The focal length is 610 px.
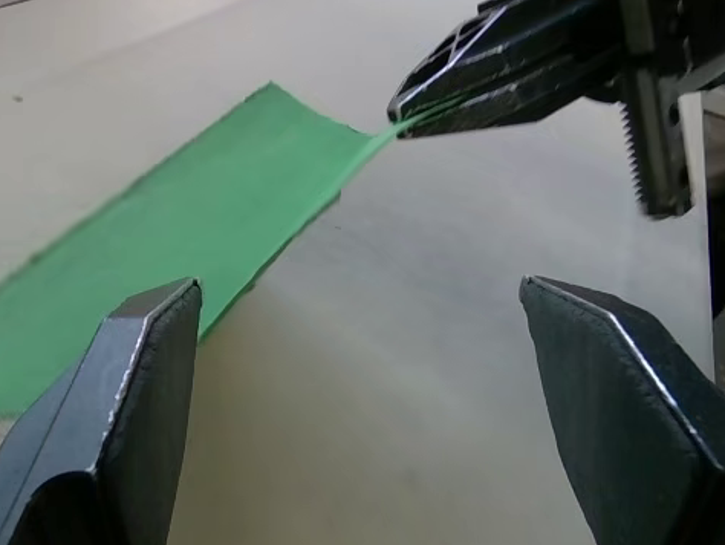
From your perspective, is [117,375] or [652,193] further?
[652,193]

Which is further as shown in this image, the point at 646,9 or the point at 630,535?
the point at 646,9

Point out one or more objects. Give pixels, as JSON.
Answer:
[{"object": "strip", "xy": [179, 247]}]

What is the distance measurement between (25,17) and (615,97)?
285 mm

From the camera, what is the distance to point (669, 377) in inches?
2.72

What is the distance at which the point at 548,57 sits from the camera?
0.161 meters

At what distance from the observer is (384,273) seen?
0.858 feet

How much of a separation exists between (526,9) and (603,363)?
11.6 centimetres

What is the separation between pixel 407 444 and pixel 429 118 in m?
0.115

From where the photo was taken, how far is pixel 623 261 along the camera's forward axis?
0.333 meters

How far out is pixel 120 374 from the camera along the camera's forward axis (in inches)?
2.57

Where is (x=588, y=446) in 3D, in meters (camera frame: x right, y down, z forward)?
(0.029, 0.023, 0.081)

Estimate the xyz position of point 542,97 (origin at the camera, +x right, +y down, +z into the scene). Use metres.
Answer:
(0.047, -0.046, 0.160)

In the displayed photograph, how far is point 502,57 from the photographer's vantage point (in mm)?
153

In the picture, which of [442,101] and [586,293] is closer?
[586,293]

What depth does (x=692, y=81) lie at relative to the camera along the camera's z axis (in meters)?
0.172

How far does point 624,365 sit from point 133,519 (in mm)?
58

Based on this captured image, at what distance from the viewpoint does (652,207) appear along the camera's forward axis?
0.182 m
